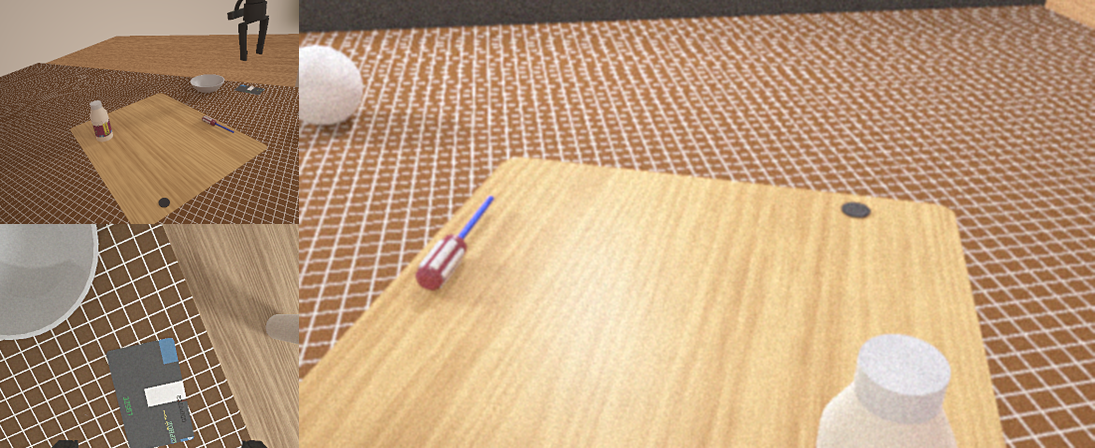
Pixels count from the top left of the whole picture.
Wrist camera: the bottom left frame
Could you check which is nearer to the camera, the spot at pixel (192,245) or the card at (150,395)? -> card at (150,395)
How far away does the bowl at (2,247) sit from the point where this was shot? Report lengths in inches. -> 8.8
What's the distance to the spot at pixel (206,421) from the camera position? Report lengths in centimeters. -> 23.3
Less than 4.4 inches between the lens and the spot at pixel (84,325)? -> No.
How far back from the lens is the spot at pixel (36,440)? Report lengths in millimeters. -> 238
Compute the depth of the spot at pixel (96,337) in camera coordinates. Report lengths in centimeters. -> 23.0
